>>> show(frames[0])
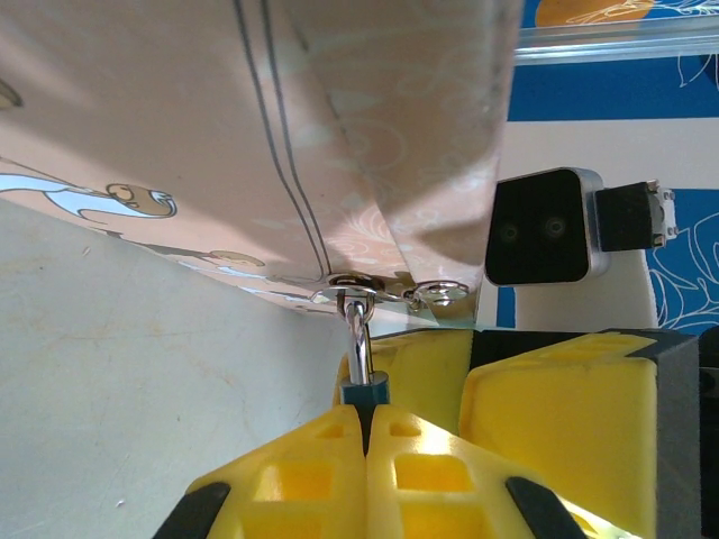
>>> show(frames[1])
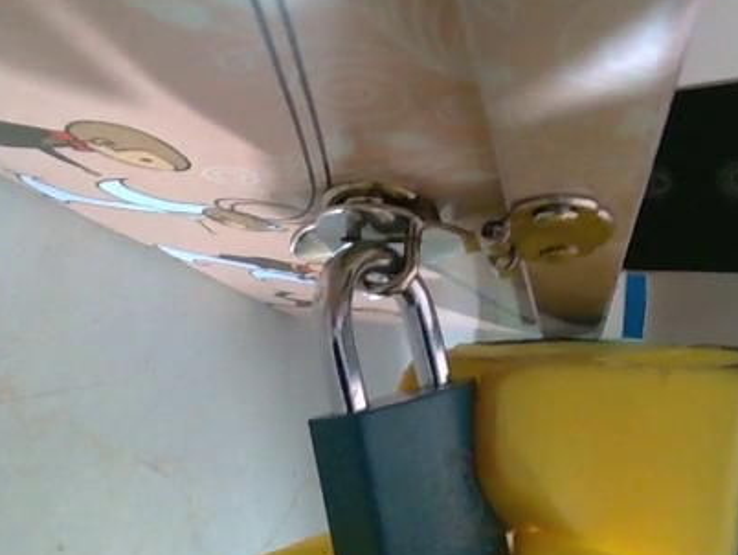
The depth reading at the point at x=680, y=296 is 164 millimetres.
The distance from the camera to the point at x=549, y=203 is 78 millimetres.
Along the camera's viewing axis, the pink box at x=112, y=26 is 56 millimetres out.
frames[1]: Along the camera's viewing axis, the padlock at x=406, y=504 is 81 millimetres out.
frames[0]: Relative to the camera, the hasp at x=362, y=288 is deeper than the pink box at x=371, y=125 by 61 millimetres.
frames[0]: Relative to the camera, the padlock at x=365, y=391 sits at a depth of 95 millimetres.
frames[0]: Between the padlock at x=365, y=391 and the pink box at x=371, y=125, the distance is 62 millimetres.
